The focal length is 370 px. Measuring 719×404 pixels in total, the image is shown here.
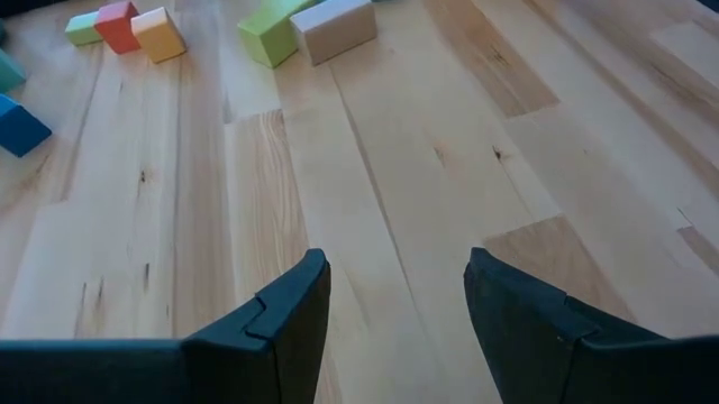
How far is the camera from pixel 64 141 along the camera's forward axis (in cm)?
28.1

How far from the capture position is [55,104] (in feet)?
1.01

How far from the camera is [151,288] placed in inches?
7.83

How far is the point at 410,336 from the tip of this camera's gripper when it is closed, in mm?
72

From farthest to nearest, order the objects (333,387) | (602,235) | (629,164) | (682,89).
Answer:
(682,89) > (629,164) > (602,235) > (333,387)

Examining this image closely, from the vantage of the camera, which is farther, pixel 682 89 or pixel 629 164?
pixel 682 89

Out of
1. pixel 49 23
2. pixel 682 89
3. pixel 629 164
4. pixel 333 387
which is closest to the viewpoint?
pixel 333 387

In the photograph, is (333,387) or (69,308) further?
(69,308)

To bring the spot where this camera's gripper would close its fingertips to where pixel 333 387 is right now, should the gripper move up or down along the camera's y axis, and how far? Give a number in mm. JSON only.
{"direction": "down", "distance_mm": 61}

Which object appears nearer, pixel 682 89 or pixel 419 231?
pixel 419 231

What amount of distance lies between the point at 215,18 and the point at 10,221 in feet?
0.80

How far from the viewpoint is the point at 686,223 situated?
0.18m

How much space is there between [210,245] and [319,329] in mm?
145

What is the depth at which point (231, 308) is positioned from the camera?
186 mm

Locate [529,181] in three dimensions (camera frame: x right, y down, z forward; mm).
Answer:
(94, -14, 204)

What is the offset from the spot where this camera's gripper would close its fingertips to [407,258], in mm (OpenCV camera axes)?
(13, 9, 79)

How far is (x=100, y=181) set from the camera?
251 millimetres

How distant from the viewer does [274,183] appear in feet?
0.75

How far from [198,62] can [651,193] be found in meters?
0.34

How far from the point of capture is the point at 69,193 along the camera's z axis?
0.816ft

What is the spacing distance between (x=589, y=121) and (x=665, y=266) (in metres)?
0.10

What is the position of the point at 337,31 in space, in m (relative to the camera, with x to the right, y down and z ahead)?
(-0.019, -0.133, 0.277)

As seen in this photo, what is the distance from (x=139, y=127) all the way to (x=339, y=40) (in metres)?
0.17

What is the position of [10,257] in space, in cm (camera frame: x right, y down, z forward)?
(-21.9, 3.3, 22.4)

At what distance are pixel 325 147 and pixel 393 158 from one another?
0.153 feet

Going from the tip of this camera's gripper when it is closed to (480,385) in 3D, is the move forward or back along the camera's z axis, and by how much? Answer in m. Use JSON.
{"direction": "forward", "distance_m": 0.042}

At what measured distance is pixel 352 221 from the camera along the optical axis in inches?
8.08
